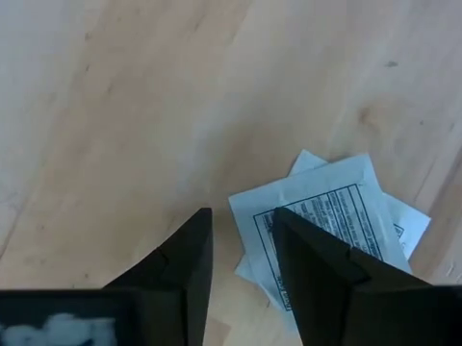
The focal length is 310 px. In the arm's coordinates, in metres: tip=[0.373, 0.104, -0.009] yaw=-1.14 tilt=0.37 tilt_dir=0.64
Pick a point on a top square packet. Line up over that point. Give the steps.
Top square packet: pixel (254, 239)
Spot straight below the gripper: (252, 226)
Error right in the image ≈ 0.001 m
Error up in the image ≈ -0.004 m
Image right, in the arm's axes = (cos(yaw), sin(yaw)) = (cos(-1.14), sin(-1.14)) = (0.418, -0.909)
Image up, in the arm's axes = (-sin(yaw), cos(yaw)) = (0.909, 0.418)
Move = error right · image right + error up · image up = 0.001 · (0.418, -0.909) + (-0.004) · (0.909, 0.418) = (-0.003, -0.003) m
Target = tip + move = (0.373, 0.104) + (-0.003, -0.003) = (0.370, 0.101) m
Distance to move = √((-0.003)² + (-0.003)²) = 0.004 m
Lined up already (within 0.02 m)? 0.004 < 0.02, so yes
